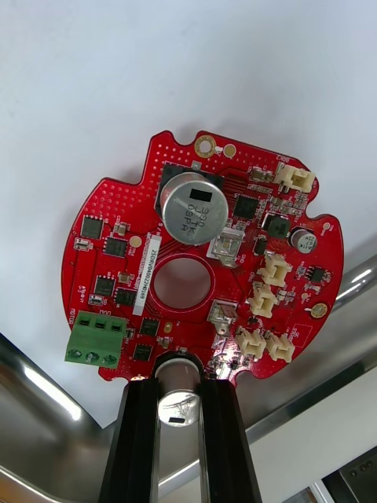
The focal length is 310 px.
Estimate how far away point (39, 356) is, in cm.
12.3
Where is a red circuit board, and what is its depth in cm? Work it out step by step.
Position in the image: (78, 275)
Endpoints: (64, 254), (342, 258)
Span in the image = sqrt((342 - 64)**2 + (258 - 254)**2) = 278 px
True span ~ 9.2 cm
Depth = focal length * true span / span in the image = 310 * 9.2 / 278 = 10.3 cm
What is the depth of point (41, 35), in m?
0.085
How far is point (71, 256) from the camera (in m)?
0.095
